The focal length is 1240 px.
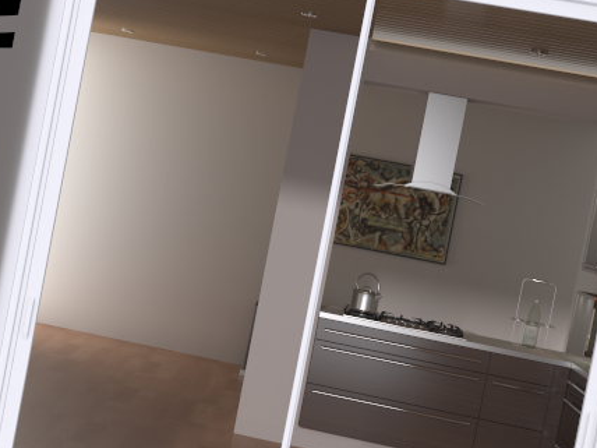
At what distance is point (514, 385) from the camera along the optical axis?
26.4 ft

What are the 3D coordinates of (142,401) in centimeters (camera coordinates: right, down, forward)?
(-108, 124, 860)

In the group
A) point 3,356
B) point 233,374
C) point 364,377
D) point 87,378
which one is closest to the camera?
point 3,356

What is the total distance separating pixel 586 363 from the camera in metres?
8.48

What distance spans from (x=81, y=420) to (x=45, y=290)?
3.73 meters

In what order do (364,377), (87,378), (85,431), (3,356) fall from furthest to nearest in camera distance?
(87,378) > (364,377) > (85,431) > (3,356)

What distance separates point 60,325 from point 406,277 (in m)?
3.13

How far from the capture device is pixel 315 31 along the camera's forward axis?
811 cm

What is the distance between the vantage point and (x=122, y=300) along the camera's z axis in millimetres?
11138

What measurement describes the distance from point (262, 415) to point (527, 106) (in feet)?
8.59

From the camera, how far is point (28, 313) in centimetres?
474

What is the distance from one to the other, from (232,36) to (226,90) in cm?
164

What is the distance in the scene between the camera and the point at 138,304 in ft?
36.6

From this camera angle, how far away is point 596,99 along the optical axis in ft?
26.6

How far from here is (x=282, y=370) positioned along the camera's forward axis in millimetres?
8185

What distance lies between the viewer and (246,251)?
11112mm

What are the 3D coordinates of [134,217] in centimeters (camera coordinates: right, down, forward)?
(-148, -6, 1111)

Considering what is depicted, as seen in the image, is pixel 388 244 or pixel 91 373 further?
pixel 388 244

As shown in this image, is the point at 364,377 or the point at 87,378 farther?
the point at 87,378

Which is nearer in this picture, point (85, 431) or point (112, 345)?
point (85, 431)

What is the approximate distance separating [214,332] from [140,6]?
11.9 feet

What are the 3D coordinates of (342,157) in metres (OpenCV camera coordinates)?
(0.16, -0.25, 4.72)

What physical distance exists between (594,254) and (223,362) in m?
3.53
